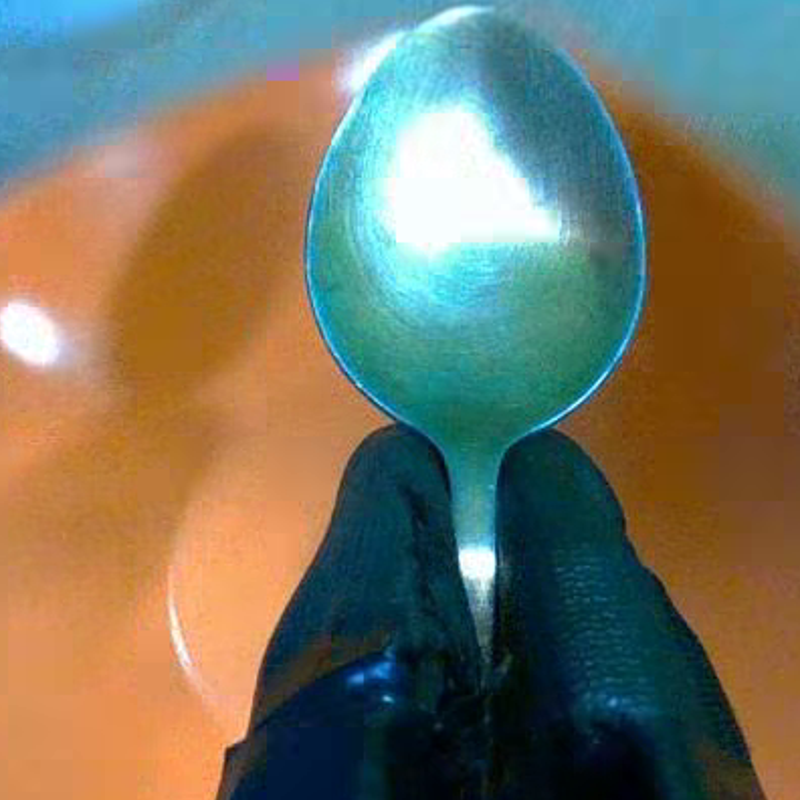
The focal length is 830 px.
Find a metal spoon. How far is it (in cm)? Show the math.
Pixel: (473, 221)
Endpoints: (305, 258), (598, 383)
Apparent size = √((598 - 305)² + (383 - 258)²) = 319 px
Actual size ≈ 4.7 cm
Distance = focal length · actual size / apparent size = 830 · 4.7 / 319 = 12.2 cm
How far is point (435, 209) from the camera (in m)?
0.12
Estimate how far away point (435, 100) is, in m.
0.12
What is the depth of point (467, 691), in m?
0.07
